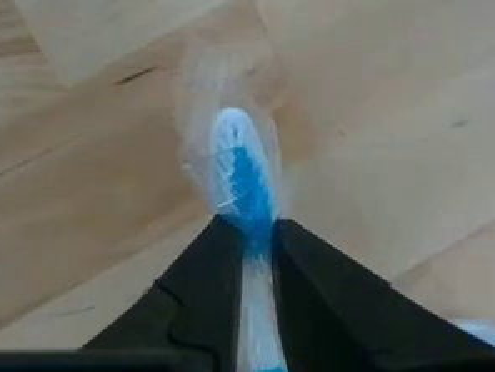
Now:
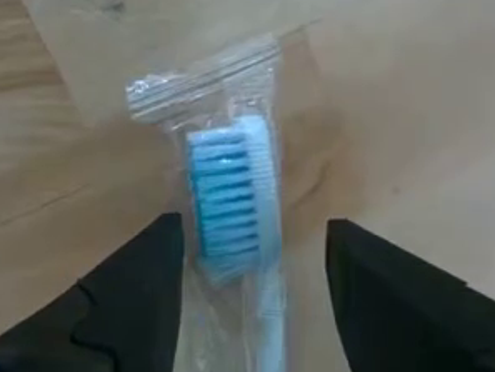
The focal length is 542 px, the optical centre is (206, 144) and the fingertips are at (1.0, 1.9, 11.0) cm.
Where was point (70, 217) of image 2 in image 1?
[56, 169]
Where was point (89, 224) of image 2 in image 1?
[73, 174]
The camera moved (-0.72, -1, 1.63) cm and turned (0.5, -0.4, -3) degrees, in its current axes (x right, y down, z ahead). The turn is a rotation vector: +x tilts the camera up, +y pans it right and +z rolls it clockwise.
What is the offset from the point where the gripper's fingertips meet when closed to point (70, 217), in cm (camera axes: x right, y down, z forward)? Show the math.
Same point in image 1: (56, 169)
Lens distortion: small
Without the rotation = (56, 169) rotated by (-0.5, 0.4, 3) degrees = (59, 166)
Shift in y = 166 - 217 = -51 px
Pixels from centre = 166 - 144 = 22 px
Depth = (focal length * move down - pixels from centre * move ahead) / shift = (542 * (-1) - 22 * 1.63) / (-51) = (-542 - 35.86) / (-51) = -577.86 / (-51) = 11.3 cm
Right of the camera = (x - centre x) * depth / focal length = (70 - 206) * 11.3 / 542 = -2.8 cm
Down from the camera = (y - centre y) * depth / focal length = (217 - 144) * 11.3 / 542 = 1.5 cm
Offset = (right, down, depth) - fingertips = (-2.8, 1.5, 11.3) - (1.0, 1.9, 11.0) = (-3.8, -0.4, 0.3) cm
Between the fingers? maybe
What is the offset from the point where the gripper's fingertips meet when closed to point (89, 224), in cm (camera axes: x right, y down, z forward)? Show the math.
Same point in image 1: (73, 174)
Lens distortion: small
Without the rotation = (73, 174) rotated by (-0.5, 0.4, 3) degrees = (75, 172)
Shift in y = 172 - 224 = -52 px
Pixels from centre = 172 - 144 = 28 px
Depth = (focal length * move down - pixels from centre * move ahead) / shift = (542 * (-1) - 28 * 1.63) / (-52) = (-542 - 45.64) / (-52) = -587.64 / (-52) = 11.3 cm
Right of the camera = (x - centre x) * depth / focal length = (89 - 206) * 11.3 / 542 = -2.4 cm
Down from the camera = (y - centre y) * depth / focal length = (224 - 144) * 11.3 / 542 = 1.7 cm
Offset = (right, down, depth) - fingertips = (-2.4, 1.7, 11.3) - (1.0, 1.9, 11.0) = (-3.4, -0.2, 0.3) cm
Between the fingers? maybe
